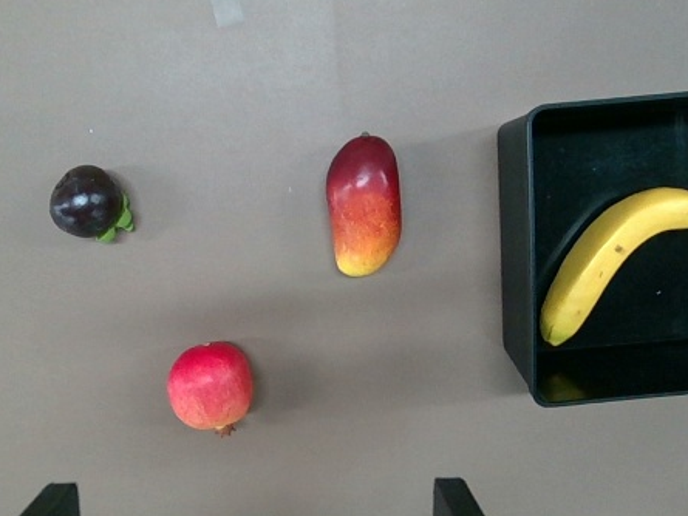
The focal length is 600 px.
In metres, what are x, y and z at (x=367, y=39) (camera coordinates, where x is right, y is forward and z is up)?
(0.019, 0.528, 0.191)

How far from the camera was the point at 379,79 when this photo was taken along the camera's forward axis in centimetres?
53.6

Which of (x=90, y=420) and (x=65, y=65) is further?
(x=90, y=420)

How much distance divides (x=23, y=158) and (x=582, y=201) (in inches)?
20.20

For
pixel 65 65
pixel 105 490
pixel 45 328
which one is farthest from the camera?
pixel 105 490

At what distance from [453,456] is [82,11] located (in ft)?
1.783

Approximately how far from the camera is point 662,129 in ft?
1.850

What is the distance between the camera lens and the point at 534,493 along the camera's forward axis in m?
0.624

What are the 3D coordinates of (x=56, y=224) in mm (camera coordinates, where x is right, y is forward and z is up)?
(-245, 493, 28)

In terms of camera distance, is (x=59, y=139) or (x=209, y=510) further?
(x=209, y=510)

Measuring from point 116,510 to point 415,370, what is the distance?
13.30 inches

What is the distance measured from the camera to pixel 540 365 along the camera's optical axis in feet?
1.862

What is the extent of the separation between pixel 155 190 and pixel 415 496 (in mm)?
399

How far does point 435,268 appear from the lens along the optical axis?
0.572 m

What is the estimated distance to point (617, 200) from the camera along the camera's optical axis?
0.574 meters

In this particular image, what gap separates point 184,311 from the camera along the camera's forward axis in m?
0.560

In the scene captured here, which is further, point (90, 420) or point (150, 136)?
point (90, 420)

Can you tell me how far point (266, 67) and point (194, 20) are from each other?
0.241ft

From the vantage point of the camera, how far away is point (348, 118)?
540 millimetres

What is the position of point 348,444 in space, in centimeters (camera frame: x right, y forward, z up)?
(0.4, 59.8, -18.7)

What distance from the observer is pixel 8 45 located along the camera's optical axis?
1.652 feet

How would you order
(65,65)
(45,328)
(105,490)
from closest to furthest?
(65,65) → (45,328) → (105,490)

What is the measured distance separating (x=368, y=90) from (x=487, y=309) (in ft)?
0.769
